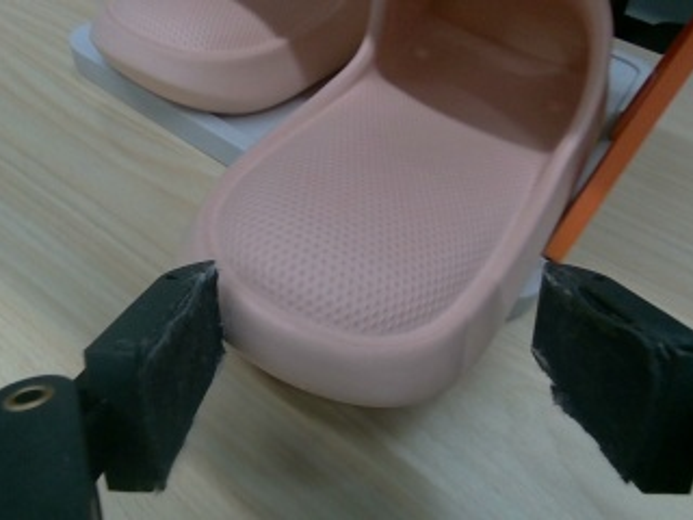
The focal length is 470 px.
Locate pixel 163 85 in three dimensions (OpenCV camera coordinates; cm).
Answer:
(-7.0, -6.7, 17.9)

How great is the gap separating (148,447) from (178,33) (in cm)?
16.5

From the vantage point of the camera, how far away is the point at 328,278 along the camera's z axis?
0.403 feet

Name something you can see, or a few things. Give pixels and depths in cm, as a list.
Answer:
- orange leg (637, 131): 15.4 cm

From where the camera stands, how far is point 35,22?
0.797ft

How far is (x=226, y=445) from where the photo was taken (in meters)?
0.120

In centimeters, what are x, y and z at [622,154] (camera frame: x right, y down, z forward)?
(9.1, -3.4, 15.5)

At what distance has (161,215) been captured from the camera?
16.8 cm

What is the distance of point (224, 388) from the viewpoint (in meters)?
0.130

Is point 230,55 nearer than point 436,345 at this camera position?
No

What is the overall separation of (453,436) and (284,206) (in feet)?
0.263

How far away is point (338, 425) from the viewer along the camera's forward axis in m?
0.128

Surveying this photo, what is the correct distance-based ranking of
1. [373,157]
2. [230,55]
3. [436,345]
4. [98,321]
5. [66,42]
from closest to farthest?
[436,345] < [98,321] < [373,157] < [230,55] < [66,42]

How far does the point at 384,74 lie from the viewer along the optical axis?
188mm

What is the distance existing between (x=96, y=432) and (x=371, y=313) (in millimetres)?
69

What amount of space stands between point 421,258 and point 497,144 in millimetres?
66

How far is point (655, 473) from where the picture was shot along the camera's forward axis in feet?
0.228

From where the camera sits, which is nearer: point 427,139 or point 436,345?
point 436,345
